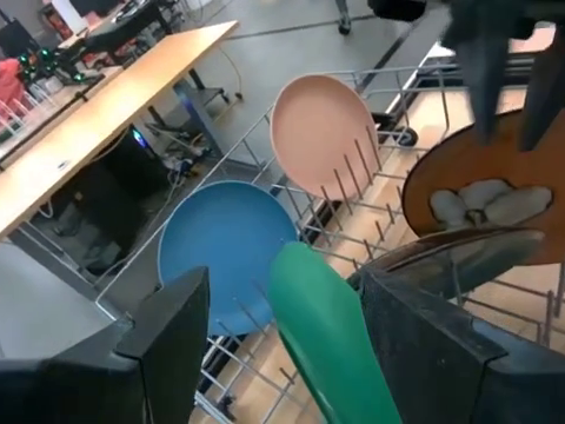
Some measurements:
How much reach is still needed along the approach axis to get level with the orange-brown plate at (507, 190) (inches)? Close to 9 in.
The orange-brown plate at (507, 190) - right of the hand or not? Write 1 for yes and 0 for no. 1
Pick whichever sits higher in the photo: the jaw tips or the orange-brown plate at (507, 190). In the photo, the orange-brown plate at (507, 190) appears higher than the jaw tips.
